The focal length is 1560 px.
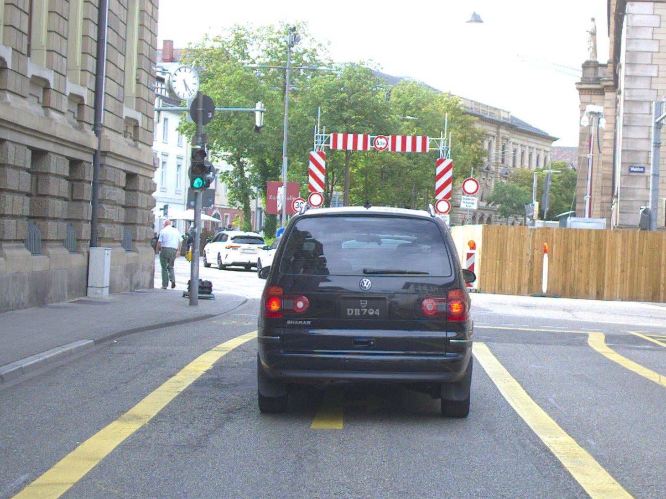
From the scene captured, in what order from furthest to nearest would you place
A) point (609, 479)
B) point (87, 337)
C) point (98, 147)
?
1. point (98, 147)
2. point (87, 337)
3. point (609, 479)

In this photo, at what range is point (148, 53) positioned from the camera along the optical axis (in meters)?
36.9

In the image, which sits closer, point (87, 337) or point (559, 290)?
point (87, 337)

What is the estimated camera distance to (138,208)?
34450mm

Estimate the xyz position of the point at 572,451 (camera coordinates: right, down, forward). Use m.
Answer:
(1.72, 1.44, 11.18)

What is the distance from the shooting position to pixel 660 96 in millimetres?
48785

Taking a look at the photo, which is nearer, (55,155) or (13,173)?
(13,173)

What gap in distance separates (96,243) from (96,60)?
3.61 meters

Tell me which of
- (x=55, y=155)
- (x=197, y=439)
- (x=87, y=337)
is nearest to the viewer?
(x=197, y=439)

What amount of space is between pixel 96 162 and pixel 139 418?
62.0 feet

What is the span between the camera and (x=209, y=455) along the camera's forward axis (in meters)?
10.6

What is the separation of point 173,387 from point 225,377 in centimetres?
142

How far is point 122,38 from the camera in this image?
105 ft

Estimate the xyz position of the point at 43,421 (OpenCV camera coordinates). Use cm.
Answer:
(-227, 134, 1232)

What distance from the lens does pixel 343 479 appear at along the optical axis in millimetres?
9735

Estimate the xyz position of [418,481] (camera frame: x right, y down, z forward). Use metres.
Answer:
(0.53, 1.42, 9.59)

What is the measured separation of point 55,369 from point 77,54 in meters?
12.8

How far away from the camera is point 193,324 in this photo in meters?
25.5

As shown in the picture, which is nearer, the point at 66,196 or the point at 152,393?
the point at 152,393

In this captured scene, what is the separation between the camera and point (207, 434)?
11787 millimetres

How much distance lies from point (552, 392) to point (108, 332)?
7.95m

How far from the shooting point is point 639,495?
9379 mm

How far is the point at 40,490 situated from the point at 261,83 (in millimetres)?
68954
